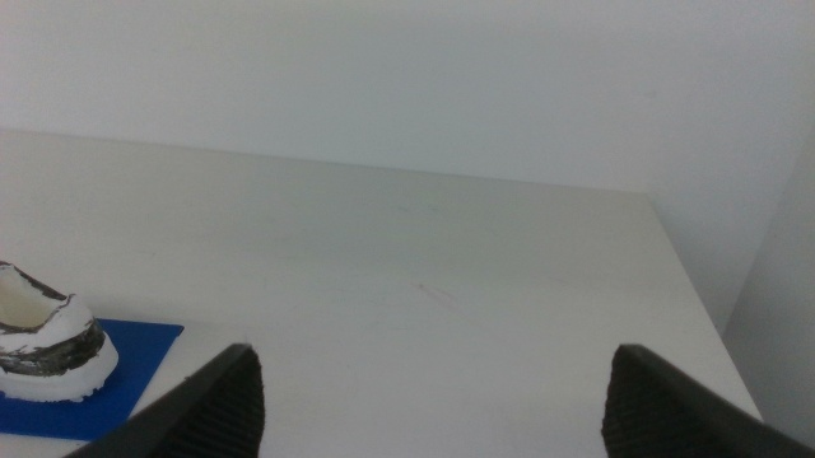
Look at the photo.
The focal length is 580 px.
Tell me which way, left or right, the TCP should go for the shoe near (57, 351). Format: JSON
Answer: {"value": "left"}
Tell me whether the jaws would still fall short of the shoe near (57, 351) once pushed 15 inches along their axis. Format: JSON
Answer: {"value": false}
